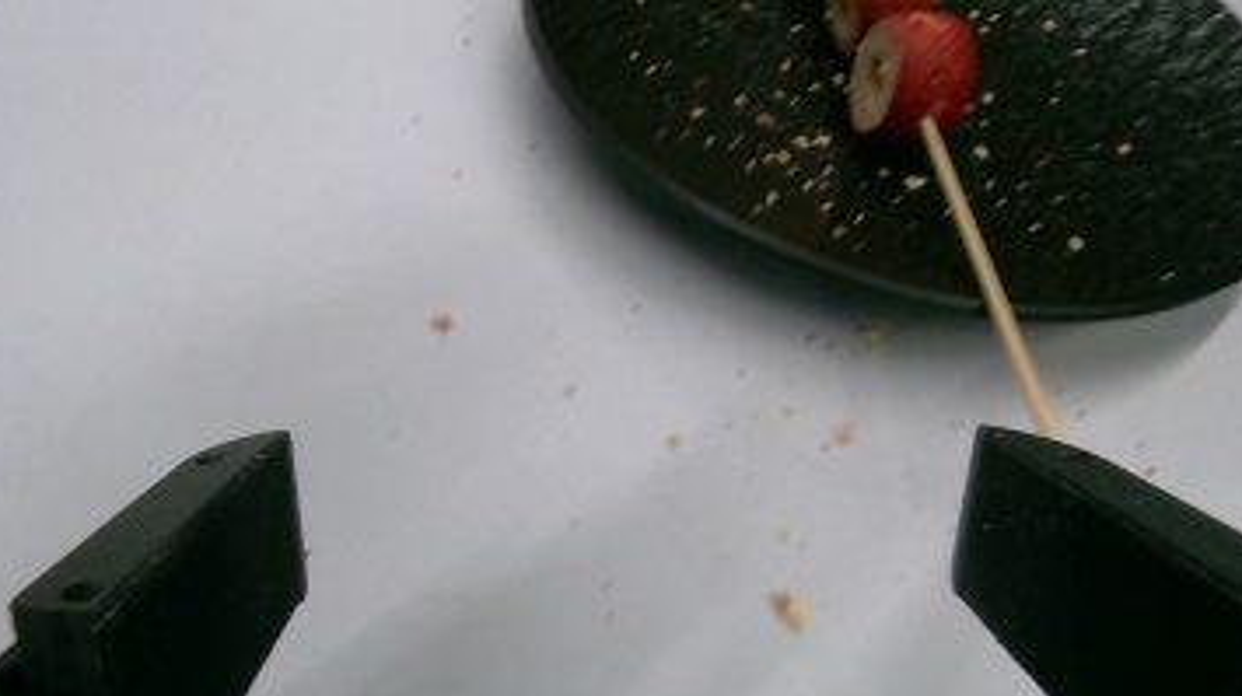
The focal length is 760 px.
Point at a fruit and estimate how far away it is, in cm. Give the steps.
Position in the image: (918, 47)
Opposite edges: (855, 73), (977, 73)
Span in pixels = 977 - 855 = 122 px
Actual span ~ 2.8 cm
Depth = focal length * actual span / span in pixels = 760 * 2.8 / 122 = 17.4 cm
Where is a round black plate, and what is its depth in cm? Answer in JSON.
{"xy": [1124, 141], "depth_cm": 20.2}
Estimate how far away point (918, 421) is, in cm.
16.3
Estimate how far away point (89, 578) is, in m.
0.06
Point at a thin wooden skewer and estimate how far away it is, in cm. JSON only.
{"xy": [974, 243], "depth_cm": 16.6}
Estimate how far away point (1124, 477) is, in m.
0.08
